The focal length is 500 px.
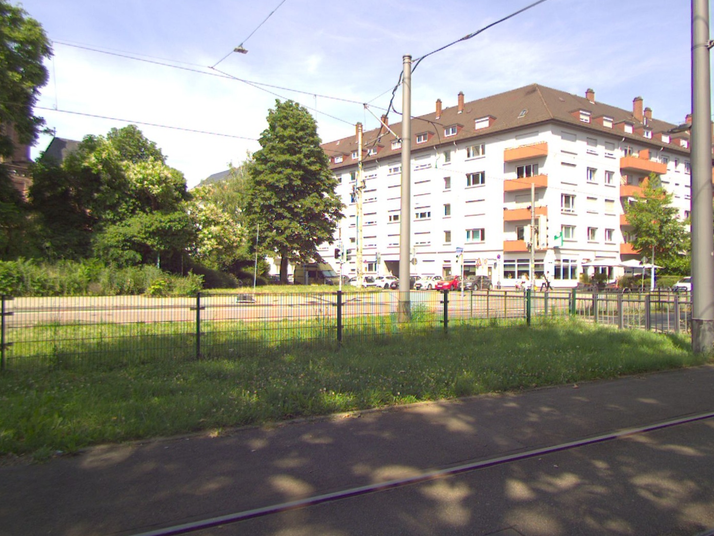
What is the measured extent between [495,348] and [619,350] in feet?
7.09

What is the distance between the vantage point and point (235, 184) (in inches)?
2148

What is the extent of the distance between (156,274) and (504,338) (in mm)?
23189

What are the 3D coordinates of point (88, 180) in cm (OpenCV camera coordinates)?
(-1749, -545, 3212)

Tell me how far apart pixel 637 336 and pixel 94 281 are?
27.4 metres

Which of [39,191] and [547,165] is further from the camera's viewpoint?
[547,165]

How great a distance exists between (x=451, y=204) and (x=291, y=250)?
20.9m

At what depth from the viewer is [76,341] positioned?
9.42m

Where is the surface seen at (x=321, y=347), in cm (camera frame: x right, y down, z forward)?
(-65, 137, 897)

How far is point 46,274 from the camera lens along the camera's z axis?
87.4ft

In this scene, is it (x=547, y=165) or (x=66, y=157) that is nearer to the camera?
(x=66, y=157)

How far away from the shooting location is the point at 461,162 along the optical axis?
178ft

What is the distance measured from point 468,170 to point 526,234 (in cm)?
3798

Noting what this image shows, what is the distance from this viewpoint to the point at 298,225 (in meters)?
42.3

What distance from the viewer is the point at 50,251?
31.4 meters

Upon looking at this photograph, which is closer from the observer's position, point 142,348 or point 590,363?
point 590,363

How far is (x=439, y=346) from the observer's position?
9089 millimetres

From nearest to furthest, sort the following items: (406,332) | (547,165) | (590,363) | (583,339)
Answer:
(590,363)
(583,339)
(406,332)
(547,165)

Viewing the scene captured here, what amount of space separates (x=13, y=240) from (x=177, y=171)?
10602 mm

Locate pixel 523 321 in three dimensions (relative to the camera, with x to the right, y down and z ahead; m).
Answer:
(3.95, 1.23, 12.12)

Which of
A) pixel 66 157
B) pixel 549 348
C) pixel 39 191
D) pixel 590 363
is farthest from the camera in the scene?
pixel 39 191

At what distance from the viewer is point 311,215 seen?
4454 centimetres

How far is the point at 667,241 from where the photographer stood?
4018 centimetres
